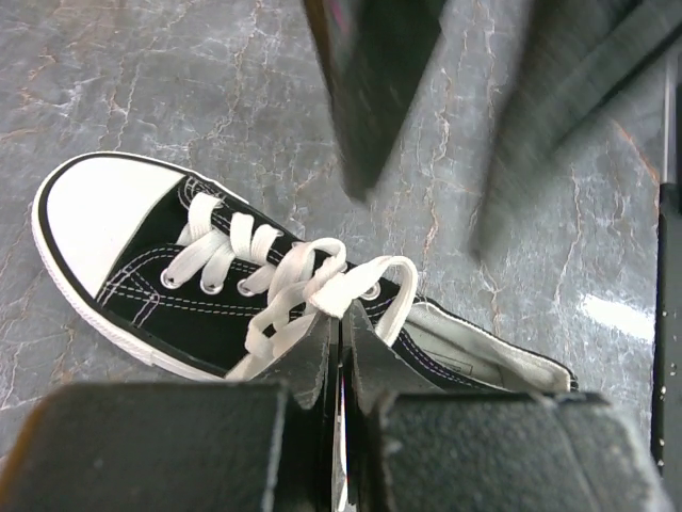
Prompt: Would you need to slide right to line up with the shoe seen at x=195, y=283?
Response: No.

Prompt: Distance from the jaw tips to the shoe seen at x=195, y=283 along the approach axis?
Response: 1.1 in.

